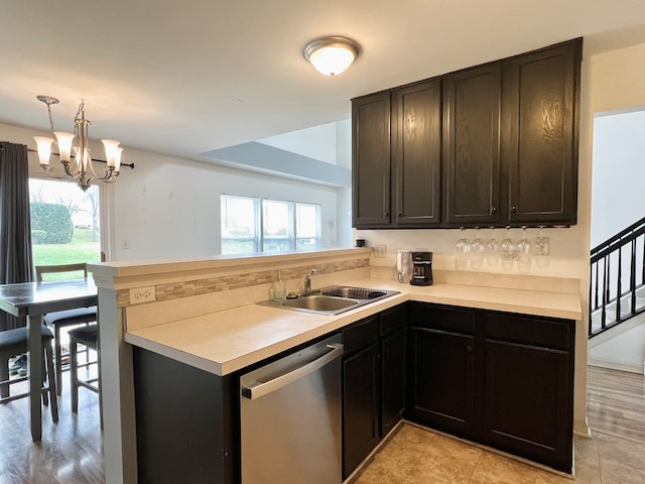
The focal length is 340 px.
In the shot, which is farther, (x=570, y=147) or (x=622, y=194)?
(x=622, y=194)

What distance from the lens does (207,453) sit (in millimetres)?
1251

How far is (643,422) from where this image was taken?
2.36 meters

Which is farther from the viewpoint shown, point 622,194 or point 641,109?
point 622,194

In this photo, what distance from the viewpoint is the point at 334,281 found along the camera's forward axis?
2645mm

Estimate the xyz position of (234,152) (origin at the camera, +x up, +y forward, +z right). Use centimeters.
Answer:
(133, 508, -132)

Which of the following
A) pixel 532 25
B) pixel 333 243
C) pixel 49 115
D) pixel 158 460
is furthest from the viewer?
pixel 333 243

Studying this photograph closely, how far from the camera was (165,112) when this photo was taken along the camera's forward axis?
3166mm

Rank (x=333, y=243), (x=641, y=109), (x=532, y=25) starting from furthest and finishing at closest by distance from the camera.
(x=333, y=243) > (x=641, y=109) > (x=532, y=25)

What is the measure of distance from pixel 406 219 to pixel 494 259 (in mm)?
716

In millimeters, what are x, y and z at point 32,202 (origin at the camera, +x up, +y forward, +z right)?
(441, 3775, -3213)

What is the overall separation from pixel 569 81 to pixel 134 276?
2583mm

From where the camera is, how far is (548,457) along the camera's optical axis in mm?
1869

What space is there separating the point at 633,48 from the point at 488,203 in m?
1.25

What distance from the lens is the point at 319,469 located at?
1.58 m

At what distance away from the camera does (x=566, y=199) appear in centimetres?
203

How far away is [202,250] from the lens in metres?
5.37

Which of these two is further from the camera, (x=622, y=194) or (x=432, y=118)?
(x=622, y=194)

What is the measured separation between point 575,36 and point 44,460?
396 cm

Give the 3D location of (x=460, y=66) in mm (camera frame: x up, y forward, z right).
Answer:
(1194, 2312, 934)

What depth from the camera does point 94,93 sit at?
270 cm

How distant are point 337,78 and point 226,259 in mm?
1589

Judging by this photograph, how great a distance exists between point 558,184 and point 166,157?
4.70 meters
